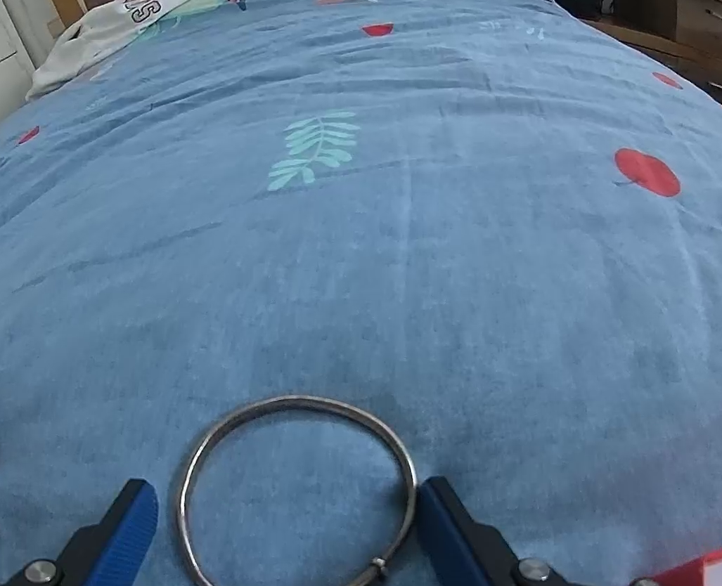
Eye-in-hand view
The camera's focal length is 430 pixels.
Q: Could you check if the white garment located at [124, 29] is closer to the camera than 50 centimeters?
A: no
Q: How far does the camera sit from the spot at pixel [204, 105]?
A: 34.5 centimeters
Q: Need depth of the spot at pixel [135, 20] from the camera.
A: 85.4 centimeters
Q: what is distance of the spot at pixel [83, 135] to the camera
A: 37.2 centimeters
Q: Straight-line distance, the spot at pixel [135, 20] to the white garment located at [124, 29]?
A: 4.0 centimeters
